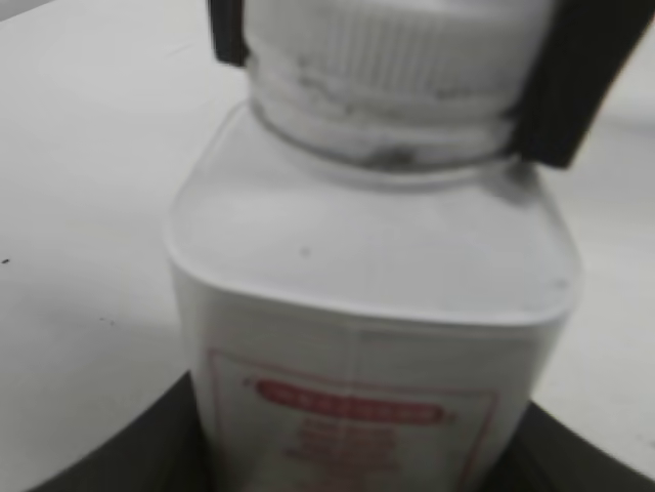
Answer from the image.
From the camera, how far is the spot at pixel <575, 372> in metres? 0.171 m
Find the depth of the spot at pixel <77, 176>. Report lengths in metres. 0.245 m
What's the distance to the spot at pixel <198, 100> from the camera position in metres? 0.321 m
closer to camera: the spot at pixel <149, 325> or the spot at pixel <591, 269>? the spot at pixel <149, 325>
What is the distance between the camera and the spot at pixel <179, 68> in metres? 0.362 m
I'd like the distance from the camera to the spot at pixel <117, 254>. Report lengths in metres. 0.203 m
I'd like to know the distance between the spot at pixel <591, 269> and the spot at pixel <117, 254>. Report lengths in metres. 0.196 m
